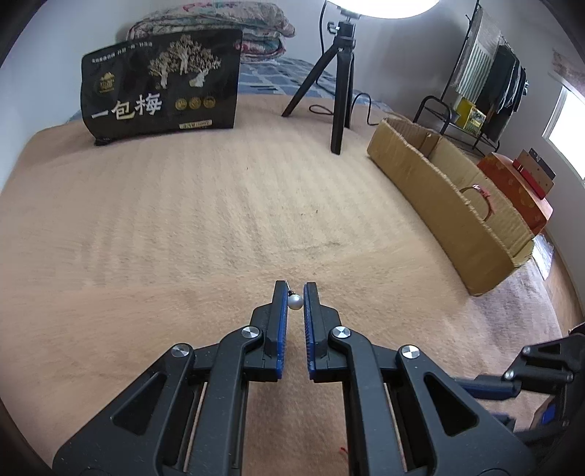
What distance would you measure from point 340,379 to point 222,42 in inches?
13.19

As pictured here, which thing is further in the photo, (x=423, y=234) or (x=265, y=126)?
(x=265, y=126)

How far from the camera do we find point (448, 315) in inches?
6.23

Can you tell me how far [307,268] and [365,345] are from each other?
0.10 m

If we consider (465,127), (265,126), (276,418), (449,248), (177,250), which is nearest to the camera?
(276,418)

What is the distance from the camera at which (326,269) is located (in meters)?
0.17

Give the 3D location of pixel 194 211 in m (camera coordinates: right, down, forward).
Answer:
(-0.084, -0.016, 0.179)

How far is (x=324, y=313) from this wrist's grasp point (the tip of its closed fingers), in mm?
39

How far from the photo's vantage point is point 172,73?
20.5 cm

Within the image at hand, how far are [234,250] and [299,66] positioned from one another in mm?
1178

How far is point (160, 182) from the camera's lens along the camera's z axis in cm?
19.4

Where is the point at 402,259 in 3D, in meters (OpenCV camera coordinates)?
(0.100, 0.026, 0.190)

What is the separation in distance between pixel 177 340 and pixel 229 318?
0.04m

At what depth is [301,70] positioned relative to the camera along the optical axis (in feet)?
2.75

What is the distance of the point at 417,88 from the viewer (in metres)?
1.57

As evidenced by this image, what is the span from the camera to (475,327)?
153 millimetres

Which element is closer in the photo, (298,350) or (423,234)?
(298,350)

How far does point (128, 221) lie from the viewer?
157 millimetres

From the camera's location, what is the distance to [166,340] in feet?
0.36

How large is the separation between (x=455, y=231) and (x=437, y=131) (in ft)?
7.81

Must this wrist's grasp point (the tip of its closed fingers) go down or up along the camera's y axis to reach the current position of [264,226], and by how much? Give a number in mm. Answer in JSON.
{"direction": "up", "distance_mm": 38}

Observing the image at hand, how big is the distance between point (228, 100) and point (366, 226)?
0.777 feet

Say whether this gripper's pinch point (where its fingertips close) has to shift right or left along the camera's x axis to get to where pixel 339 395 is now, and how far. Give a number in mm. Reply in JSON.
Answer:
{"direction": "right", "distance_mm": 28}

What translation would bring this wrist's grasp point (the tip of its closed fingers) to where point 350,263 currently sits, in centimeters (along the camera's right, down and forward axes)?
(4.6, -0.9, 4.5)

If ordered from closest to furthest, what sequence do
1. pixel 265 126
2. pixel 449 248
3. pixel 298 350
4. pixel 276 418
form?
pixel 276 418 < pixel 298 350 < pixel 449 248 < pixel 265 126

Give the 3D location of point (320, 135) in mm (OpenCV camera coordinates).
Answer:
(42, -149, 328)

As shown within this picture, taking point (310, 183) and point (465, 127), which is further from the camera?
point (465, 127)
